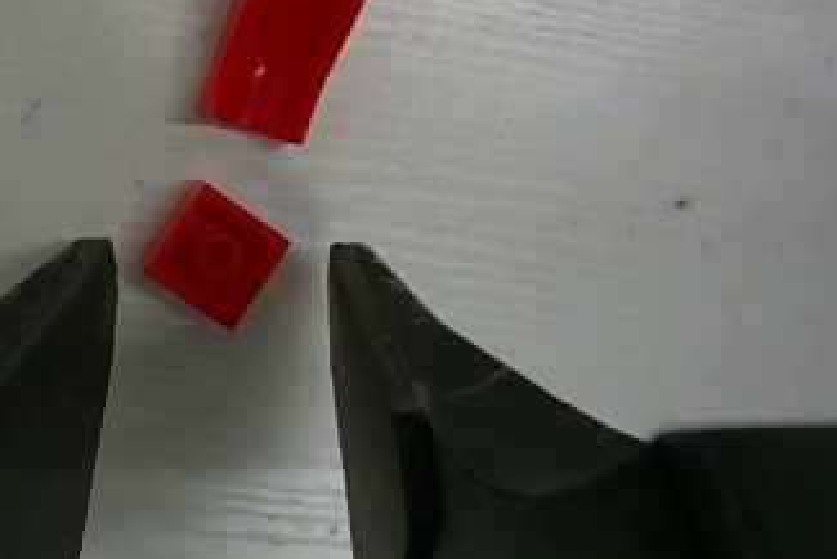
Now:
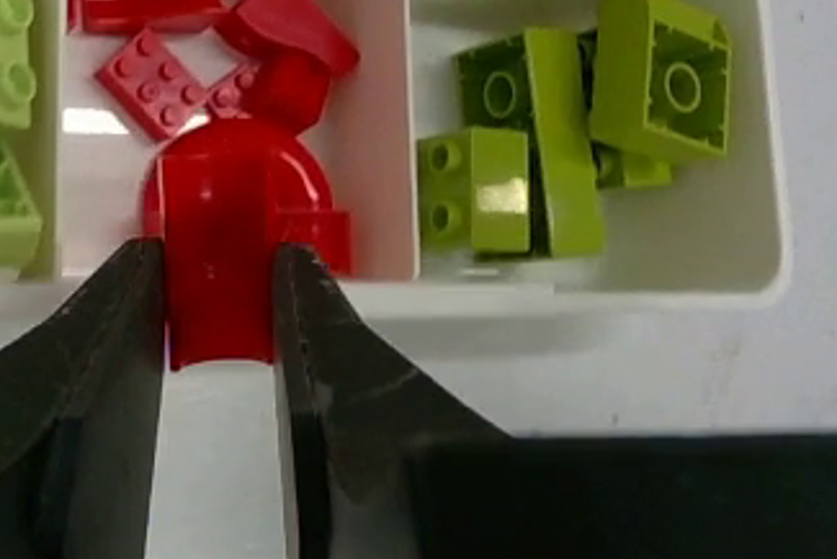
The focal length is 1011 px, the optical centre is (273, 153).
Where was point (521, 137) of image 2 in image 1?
out of view
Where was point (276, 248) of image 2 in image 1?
on the gripper
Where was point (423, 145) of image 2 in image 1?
out of view
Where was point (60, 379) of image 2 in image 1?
on the gripper
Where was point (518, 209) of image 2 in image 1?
out of view
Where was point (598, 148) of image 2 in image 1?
out of view
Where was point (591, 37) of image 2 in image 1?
out of view
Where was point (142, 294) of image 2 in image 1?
on the gripper
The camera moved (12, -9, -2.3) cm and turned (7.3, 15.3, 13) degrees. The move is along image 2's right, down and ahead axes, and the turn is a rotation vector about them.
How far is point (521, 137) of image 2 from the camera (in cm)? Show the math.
Same point in image 1: out of view, so can't triangulate
Estimated depth ≈ 26.8 cm
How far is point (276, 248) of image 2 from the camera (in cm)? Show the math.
Same point in image 1: it moves with the camera, so can't triangulate
Estimated depth ≈ 14.4 cm
